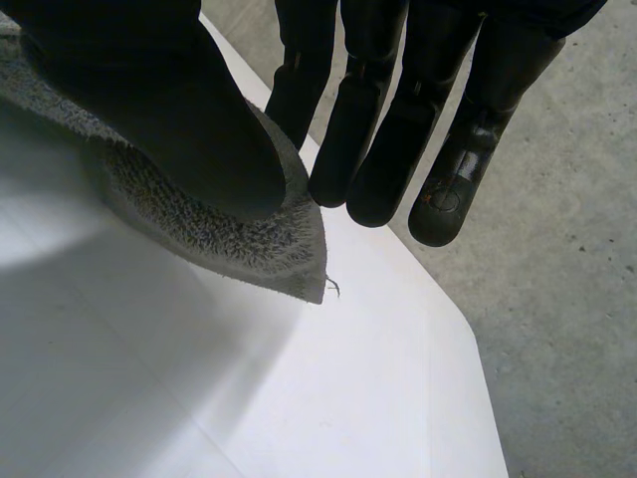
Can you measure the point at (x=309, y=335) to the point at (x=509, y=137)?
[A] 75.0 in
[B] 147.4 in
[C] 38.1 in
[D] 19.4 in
[D]
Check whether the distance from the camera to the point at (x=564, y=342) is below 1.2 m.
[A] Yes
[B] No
[A]
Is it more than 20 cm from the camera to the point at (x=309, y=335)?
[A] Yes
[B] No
[A]
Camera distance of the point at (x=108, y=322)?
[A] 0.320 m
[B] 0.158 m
[B]
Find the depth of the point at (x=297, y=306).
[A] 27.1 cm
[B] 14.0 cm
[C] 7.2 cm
[A]
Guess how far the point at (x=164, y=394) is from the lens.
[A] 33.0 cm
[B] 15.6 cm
[B]
